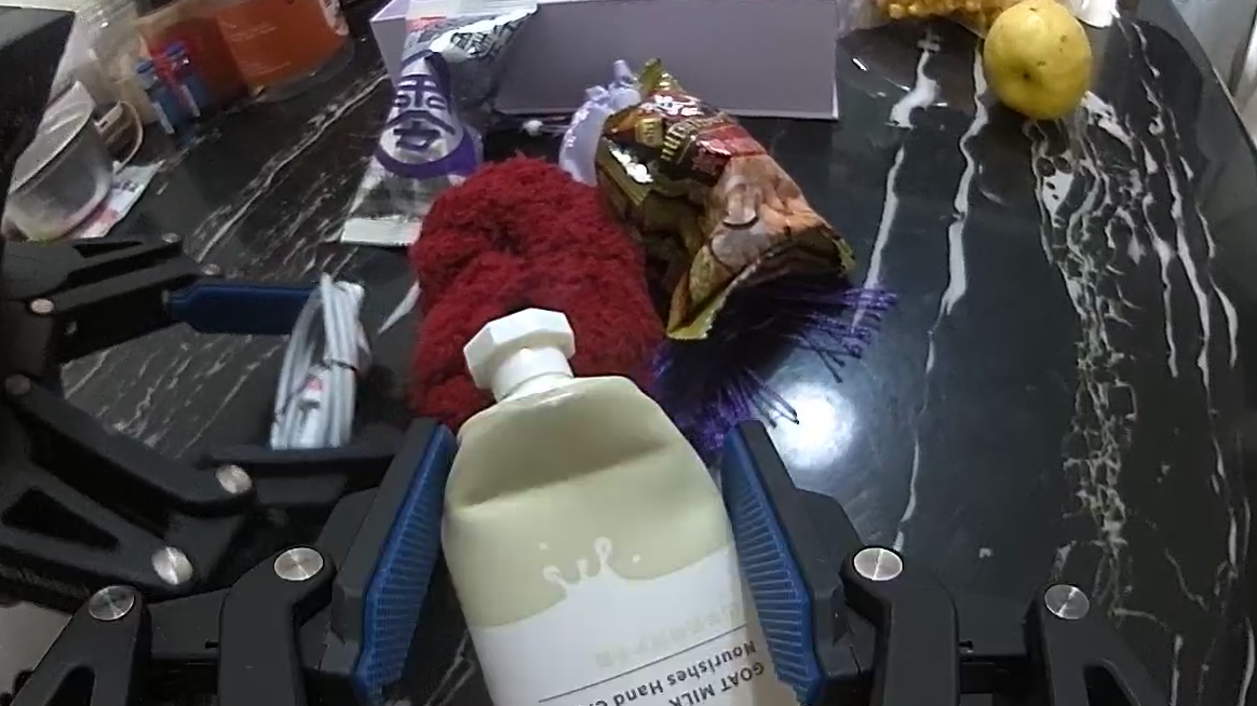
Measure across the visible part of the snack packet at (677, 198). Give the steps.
Physical size ~ 4.7 cm
Opposite edges: (625, 223), (770, 156)
Size in the image = sqrt((770 - 625)**2 + (223 - 156)**2) = 160 px
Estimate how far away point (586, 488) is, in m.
0.11
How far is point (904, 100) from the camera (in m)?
0.28
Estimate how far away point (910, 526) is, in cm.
14.6
